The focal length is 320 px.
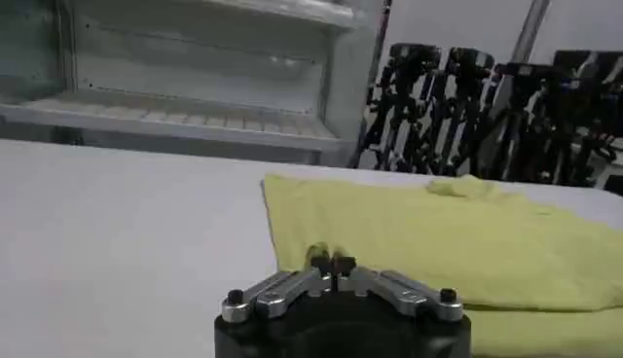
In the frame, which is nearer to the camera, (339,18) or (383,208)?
(383,208)

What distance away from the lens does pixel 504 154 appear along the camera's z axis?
1305mm

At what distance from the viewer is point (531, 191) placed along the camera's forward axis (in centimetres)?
61.8

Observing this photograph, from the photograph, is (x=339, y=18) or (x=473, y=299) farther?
(x=339, y=18)

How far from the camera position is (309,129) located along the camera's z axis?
1083 millimetres

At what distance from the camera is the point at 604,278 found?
342mm

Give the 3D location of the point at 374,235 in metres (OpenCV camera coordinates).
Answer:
(0.068, 0.058, 0.353)

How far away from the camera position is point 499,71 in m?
1.378

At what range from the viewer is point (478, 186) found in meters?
0.581

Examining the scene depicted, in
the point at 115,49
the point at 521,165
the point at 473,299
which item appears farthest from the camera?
the point at 521,165

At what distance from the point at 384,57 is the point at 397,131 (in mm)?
515

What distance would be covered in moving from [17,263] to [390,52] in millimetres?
1269

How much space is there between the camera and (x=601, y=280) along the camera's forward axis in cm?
33.7

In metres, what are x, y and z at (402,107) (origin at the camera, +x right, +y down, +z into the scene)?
(0.316, -0.265, 1.127)

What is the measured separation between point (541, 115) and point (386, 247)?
143.2 centimetres

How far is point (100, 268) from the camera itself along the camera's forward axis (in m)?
0.243

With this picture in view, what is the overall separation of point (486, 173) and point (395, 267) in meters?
1.337

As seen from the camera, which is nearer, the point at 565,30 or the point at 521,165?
the point at 521,165

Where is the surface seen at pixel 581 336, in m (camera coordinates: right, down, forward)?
(0.212, 0.121, 0.252)

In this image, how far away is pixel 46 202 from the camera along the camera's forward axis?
31.6cm

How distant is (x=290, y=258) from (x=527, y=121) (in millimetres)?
1419

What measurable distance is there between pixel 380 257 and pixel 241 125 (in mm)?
772

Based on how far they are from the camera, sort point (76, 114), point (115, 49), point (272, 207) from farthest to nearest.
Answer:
point (115, 49) → point (76, 114) → point (272, 207)
